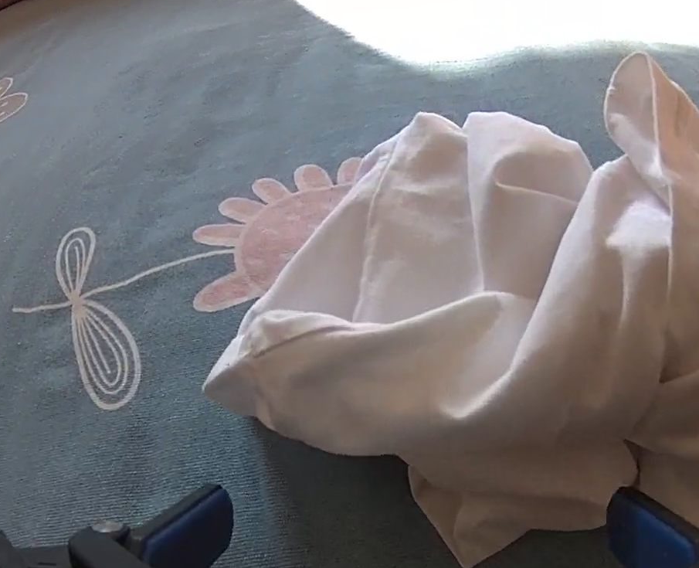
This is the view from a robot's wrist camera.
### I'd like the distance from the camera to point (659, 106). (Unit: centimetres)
14.4

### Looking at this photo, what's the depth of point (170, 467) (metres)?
0.227

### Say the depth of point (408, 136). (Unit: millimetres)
207

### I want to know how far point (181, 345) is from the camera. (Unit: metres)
0.267

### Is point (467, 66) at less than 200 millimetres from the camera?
no

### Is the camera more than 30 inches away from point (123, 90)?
no

